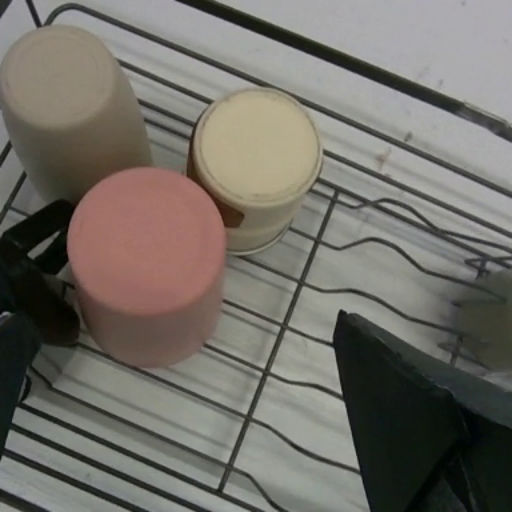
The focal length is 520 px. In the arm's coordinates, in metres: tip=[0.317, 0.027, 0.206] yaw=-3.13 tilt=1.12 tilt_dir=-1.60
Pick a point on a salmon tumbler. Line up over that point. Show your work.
Salmon tumbler: at (147, 266)
Going straight down, the gripper lands at: (165, 387)
Offset right in the picture ~ -0.011 m
Offset up in the picture ~ 0.036 m
Picture right, in the arm's axes = (cos(yaw), sin(yaw)) = (cos(-3.13), sin(-3.13)) = (-1.000, -0.012)
Picture up, in the arm's axes = (-sin(yaw), cos(yaw)) = (0.012, -1.000)
Move = offset right * picture right + offset up * picture up = -0.011 * (-1.000, -0.012) + 0.036 * (0.012, -1.000) = (0.011, -0.036) m
New position = tip + move = (0.317, 0.027) + (0.011, -0.036) = (0.328, -0.009) m
Distance to move = sqrt(0.011**2 + (-0.036)**2) = 0.038 m
Lined up to begin with (within 0.02 m)? 0.038 >= 0.02, so no
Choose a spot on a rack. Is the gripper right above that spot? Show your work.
Rack: at (304, 266)
Going straight down, the gripper lands at: (165, 387)
Offset right in the picture ~ 0.093 m
Offset up in the picture ~ 0.082 m
Picture right, in the arm's axes = (cos(yaw), sin(yaw)) = (cos(-3.13), sin(-3.13)) = (-1.000, -0.012)
Picture up, in the arm's axes = (-sin(yaw), cos(yaw)) = (0.012, -1.000)
Move = offset right * picture right + offset up * picture up = 0.093 * (-1.000, -0.012) + 0.082 * (0.012, -1.000) = (-0.092, -0.083) m
New position = tip + move = (0.317, 0.027) + (-0.092, -0.083) = (0.225, -0.056) m
Distance to move = sqrt((-0.092)**2 + (-0.083)**2) = 0.124 m
Lined up (within 0.02 m)? 0.124 >= 0.02, so no
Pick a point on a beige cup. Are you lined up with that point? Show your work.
Beige cup: at (71, 110)
Going straight down, the gripper lands at: (165, 387)
Offset right in the picture ~ -0.046 m
Offset up in the picture ~ 0.113 m
Picture right, in the arm's axes = (cos(yaw), sin(yaw)) = (cos(-3.13), sin(-3.13)) = (-1.000, -0.012)
Picture up, in the arm's axes = (-sin(yaw), cos(yaw)) = (0.012, -1.000)
Move = offset right * picture right + offset up * picture up = -0.046 * (-1.000, -0.012) + 0.113 * (0.012, -1.000) = (0.047, -0.112) m
New position = tip + move = (0.317, 0.027) + (0.047, -0.112) = (0.364, -0.085) m
Distance to move = sqrt(0.047**2 + (-0.112)**2) = 0.121 m
Lined up (within 0.02 m)? 0.121 >= 0.02, so no
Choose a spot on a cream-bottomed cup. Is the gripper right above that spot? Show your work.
Cream-bottomed cup: at (254, 159)
Going straight down, the gripper lands at: (165, 387)
Offset right in the picture ~ 0.038 m
Offset up in the picture ~ 0.102 m
Picture right, in the arm's axes = (cos(yaw), sin(yaw)) = (cos(-3.13), sin(-3.13)) = (-1.000, -0.012)
Picture up, in the arm's axes = (-sin(yaw), cos(yaw)) = (0.012, -1.000)
Move = offset right * picture right + offset up * picture up = 0.038 * (-1.000, -0.012) + 0.102 * (0.012, -1.000) = (-0.037, -0.102) m
New position = tip + move = (0.317, 0.027) + (-0.037, -0.102) = (0.280, -0.075) m
Distance to move = sqrt((-0.037)**2 + (-0.102)**2) = 0.109 m
Lined up (within 0.02 m)? 0.109 >= 0.02, so no
